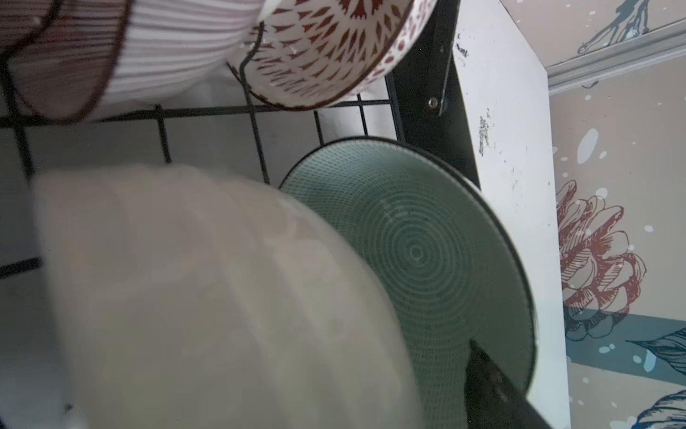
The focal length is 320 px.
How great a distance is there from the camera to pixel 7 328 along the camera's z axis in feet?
0.344

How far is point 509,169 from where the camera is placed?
0.403 meters

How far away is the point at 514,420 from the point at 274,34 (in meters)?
0.165

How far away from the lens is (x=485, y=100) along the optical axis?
1.209 feet

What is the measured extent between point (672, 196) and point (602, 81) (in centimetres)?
23.3

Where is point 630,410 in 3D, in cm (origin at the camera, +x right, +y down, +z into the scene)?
(44.4, 28.0, 48.9)

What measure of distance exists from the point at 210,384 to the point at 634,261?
0.674 meters

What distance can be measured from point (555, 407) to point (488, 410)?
0.493 m

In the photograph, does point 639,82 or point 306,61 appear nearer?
point 306,61

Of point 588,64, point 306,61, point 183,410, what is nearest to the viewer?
point 183,410

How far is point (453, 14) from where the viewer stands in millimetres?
150

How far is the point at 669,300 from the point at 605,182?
19.3 centimetres

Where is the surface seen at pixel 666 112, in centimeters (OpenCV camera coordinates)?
(54.5, -16.2, 48.9)

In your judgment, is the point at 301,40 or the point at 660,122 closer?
the point at 301,40

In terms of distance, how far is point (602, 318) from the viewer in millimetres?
526

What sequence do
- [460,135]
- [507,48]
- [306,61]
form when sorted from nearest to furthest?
[306,61] < [460,135] < [507,48]

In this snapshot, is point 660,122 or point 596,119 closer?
point 660,122

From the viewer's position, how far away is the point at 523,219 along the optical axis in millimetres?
421

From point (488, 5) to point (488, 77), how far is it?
0.105 meters

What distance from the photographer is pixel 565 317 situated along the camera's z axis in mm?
567

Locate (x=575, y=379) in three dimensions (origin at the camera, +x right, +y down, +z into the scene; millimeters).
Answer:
(401, 262, 547)

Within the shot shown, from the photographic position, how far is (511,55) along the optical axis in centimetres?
44.2

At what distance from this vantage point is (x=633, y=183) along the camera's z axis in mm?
512
